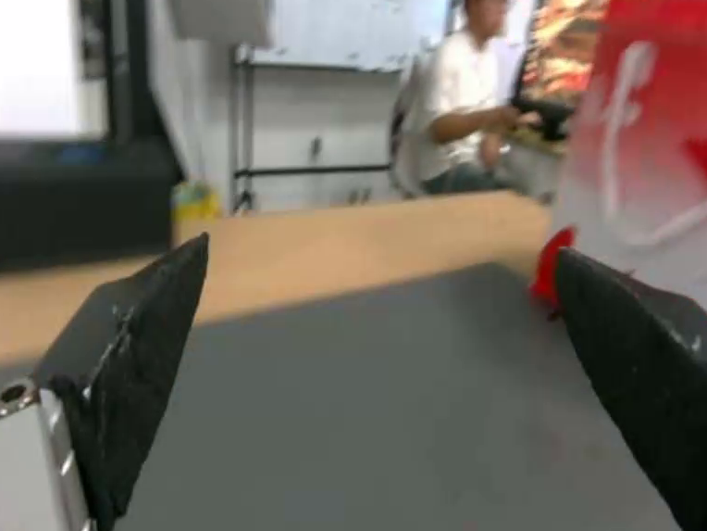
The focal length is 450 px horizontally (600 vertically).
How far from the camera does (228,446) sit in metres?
0.33

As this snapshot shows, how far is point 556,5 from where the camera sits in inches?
60.32

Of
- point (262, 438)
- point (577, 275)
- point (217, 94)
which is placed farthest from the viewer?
point (217, 94)

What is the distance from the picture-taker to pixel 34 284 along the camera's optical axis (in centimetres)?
47.6

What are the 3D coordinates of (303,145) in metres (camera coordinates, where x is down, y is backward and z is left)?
(-0.637, -3.192, 0.352)

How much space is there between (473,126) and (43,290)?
71.17 inches

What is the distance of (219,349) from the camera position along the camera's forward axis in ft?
1.40

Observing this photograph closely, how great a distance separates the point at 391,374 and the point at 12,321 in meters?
0.37

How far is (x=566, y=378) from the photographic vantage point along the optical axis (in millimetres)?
465

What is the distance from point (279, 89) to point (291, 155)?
353mm

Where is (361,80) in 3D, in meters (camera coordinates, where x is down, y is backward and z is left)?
(-1.009, -3.265, -0.056)

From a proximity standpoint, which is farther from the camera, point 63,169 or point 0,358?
point 63,169

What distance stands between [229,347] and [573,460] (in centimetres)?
31.2

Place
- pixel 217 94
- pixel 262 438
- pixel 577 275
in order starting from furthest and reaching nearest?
pixel 217 94 > pixel 262 438 > pixel 577 275

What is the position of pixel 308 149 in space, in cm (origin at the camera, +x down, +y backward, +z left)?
(-62.2, -321.5, 32.2)

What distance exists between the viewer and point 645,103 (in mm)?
432

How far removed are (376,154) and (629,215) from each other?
3113 mm

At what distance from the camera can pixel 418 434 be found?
372 mm

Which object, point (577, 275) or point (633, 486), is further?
point (633, 486)

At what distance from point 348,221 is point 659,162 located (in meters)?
0.45

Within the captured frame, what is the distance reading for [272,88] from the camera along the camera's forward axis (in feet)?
9.69

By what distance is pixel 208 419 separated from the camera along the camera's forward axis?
35.2cm

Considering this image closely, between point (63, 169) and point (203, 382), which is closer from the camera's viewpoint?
point (203, 382)
